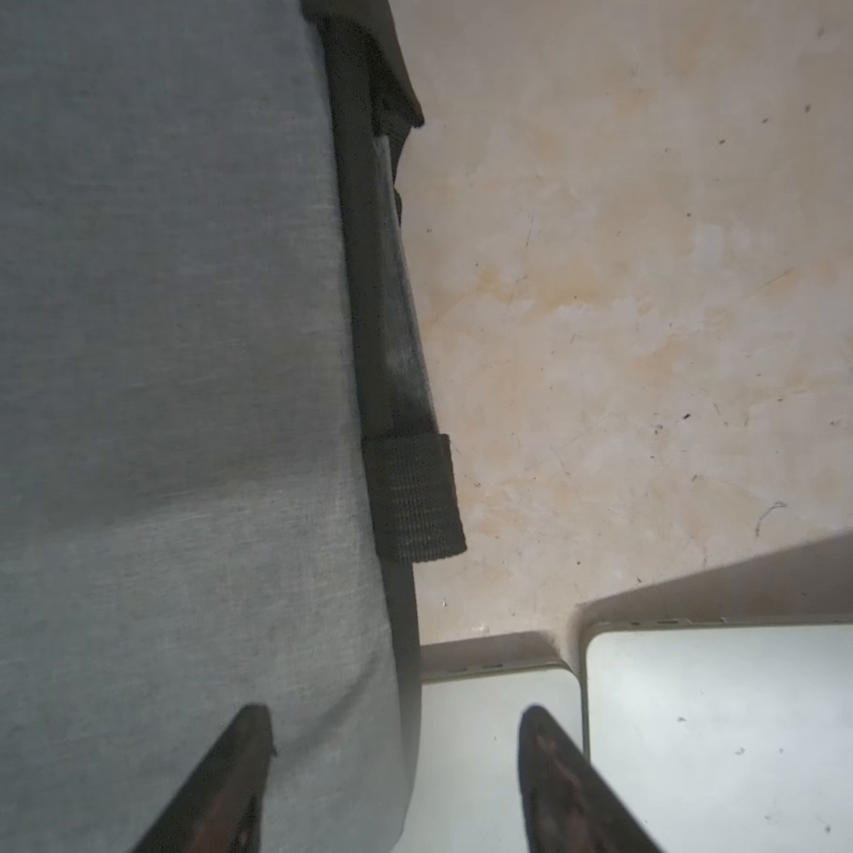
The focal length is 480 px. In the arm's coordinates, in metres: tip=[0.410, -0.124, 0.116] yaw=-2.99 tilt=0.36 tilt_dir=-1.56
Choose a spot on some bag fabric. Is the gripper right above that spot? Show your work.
Bag fabric: pixel (13, 369)
Spot straight below the gripper: (363, 589)
Offset right in the picture ≈ -0.082 m
Offset up in the picture ≈ 0.064 m
Picture right, in the arm's axes = (cos(yaw), sin(yaw)) = (cos(-2.99), sin(-2.99)) = (-0.989, -0.151)
Picture up, in the arm's axes = (-sin(yaw), cos(yaw)) = (0.151, -0.989)
Move = offset right · picture right + offset up · picture up = -0.082 · (-0.989, -0.151) + 0.064 · (0.151, -0.989) = (0.091, -0.051) m
Target = tip + move = (0.410, -0.124) + (0.091, -0.051) = (0.501, -0.175) m
Distance to move = √(0.091² + (-0.051)²) = 0.104 m
Lined up (within 0.02 m)? 0.104 ≥ 0.02, so no
